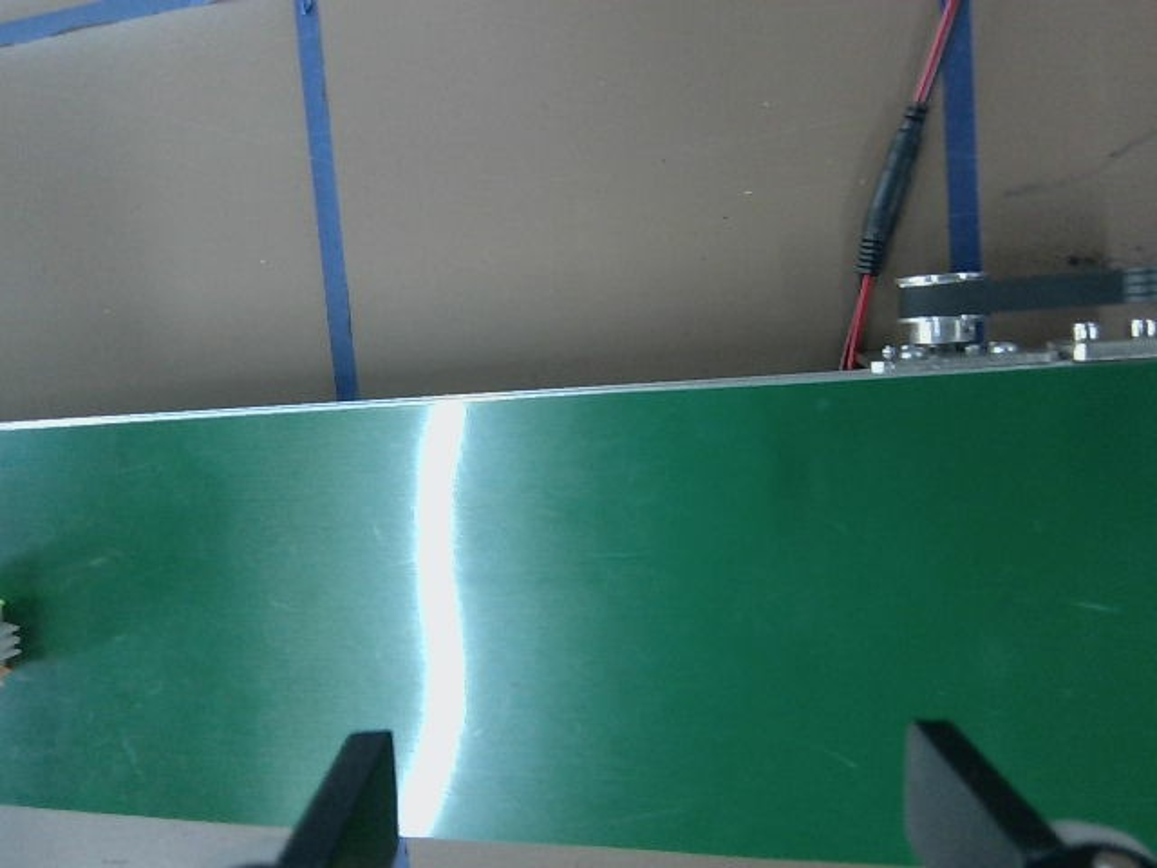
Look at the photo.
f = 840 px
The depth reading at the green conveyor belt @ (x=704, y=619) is 26.0 centimetres.
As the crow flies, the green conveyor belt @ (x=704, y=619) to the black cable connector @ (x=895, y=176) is 16.8 centimetres.
